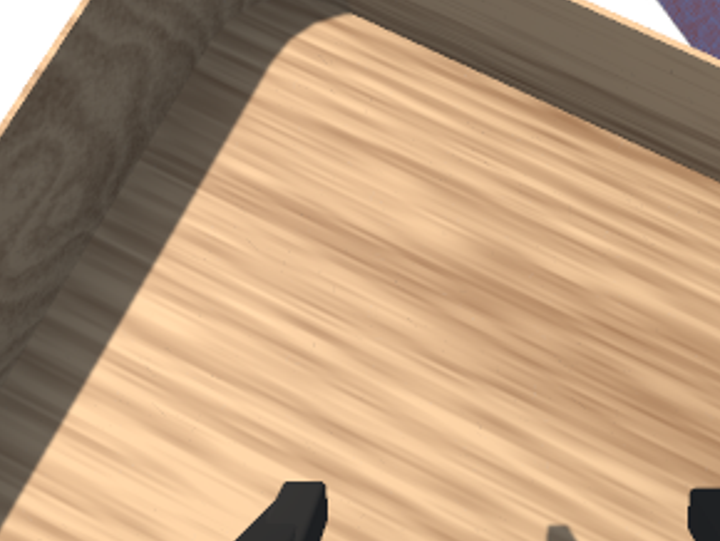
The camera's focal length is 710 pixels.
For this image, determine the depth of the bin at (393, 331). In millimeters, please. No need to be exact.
307mm
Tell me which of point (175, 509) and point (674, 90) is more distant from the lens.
point (175, 509)
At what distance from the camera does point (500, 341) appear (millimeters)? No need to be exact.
302mm
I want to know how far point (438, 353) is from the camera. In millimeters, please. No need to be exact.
303mm
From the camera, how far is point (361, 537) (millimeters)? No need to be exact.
295mm
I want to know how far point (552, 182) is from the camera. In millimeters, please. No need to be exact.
310mm
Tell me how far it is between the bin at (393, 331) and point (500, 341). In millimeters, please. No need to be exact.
46mm
